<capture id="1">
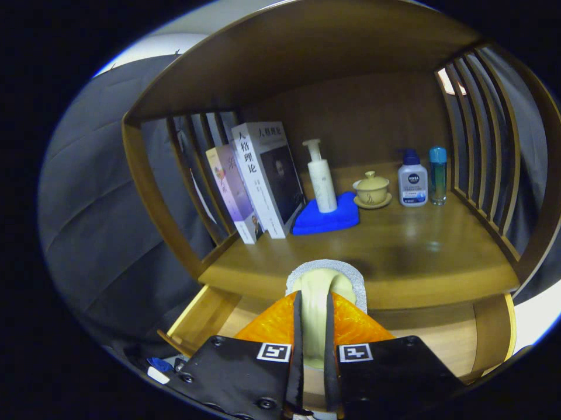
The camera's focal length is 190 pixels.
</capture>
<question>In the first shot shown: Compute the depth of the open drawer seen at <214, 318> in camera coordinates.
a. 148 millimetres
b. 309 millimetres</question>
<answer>b</answer>
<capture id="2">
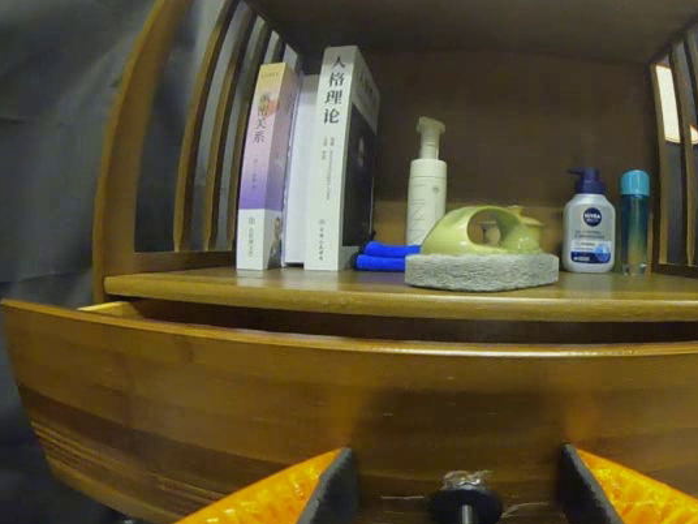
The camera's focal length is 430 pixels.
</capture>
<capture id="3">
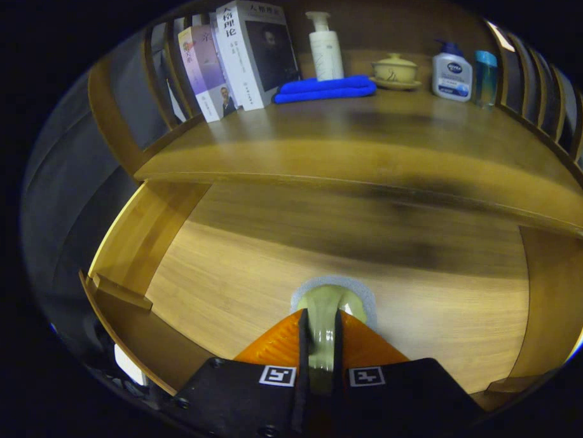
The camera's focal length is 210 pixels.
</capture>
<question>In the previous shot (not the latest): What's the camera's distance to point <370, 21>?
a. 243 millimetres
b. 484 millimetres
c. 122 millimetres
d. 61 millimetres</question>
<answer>b</answer>
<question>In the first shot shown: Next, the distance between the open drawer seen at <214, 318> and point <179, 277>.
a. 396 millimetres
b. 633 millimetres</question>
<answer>b</answer>
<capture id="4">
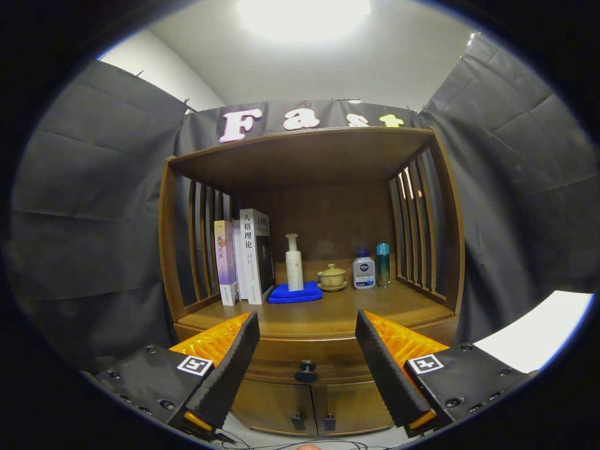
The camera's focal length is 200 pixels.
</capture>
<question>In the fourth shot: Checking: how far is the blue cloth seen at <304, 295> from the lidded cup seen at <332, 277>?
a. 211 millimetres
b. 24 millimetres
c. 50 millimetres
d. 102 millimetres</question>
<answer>d</answer>
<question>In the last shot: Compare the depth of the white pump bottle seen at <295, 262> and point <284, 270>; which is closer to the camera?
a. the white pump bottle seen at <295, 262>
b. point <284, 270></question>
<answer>a</answer>
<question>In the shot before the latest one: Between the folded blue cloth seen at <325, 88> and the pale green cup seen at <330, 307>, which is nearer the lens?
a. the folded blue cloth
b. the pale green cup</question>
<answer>b</answer>
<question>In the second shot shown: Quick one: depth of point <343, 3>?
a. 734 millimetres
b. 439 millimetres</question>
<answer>b</answer>
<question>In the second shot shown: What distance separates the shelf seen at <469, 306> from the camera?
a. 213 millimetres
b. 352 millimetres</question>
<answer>a</answer>
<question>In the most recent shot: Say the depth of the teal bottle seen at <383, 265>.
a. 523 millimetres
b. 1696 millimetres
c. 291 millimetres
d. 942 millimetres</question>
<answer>a</answer>
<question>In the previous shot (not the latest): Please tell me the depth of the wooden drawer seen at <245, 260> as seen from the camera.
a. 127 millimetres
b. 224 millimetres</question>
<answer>b</answer>
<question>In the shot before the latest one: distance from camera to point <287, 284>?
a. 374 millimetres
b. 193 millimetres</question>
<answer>b</answer>
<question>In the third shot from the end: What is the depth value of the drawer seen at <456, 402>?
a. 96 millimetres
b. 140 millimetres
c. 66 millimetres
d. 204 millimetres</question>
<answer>b</answer>
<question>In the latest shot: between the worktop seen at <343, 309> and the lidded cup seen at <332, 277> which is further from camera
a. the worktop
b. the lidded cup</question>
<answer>b</answer>
